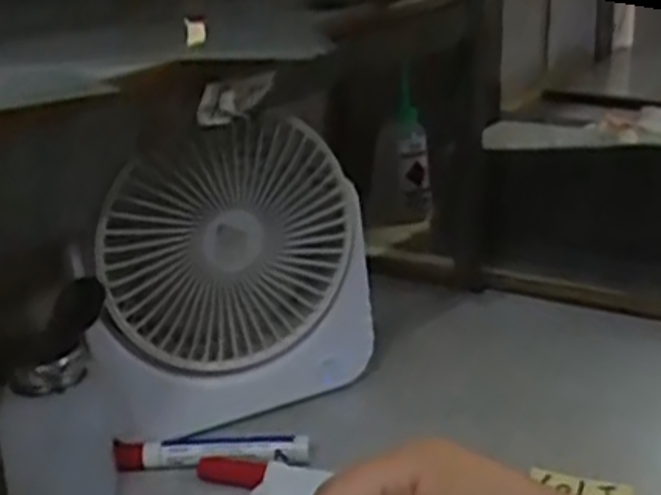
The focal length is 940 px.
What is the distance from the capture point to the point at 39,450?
1.636 ft

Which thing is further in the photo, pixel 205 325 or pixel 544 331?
pixel 544 331

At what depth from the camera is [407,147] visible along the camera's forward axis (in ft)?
3.103

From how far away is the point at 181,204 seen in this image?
0.557 meters

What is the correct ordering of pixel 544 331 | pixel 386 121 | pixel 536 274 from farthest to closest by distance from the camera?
pixel 386 121, pixel 536 274, pixel 544 331

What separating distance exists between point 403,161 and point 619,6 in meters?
0.743

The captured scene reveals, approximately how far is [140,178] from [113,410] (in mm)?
144

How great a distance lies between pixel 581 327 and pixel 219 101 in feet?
1.264

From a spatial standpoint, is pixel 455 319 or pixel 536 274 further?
pixel 536 274

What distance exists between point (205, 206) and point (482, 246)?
0.344 metres

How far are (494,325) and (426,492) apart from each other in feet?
1.260

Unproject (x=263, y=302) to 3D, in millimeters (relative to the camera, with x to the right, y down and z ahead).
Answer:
(-42, 35, 593)

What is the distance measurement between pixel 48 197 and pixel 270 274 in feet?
0.482

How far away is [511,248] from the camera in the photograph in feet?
2.782

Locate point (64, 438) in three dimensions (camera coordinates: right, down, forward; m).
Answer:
(-0.143, 0.103, 0.504)

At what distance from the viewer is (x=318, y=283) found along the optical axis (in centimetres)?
61.7

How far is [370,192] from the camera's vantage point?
1035 mm

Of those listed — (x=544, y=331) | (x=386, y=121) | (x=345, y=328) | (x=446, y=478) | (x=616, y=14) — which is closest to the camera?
(x=446, y=478)

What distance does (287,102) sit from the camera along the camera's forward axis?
1.054 metres

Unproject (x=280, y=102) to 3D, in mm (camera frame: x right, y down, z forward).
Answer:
(-56, -164, 1062)

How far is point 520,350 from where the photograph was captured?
68.1 centimetres

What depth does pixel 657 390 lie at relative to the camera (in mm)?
652
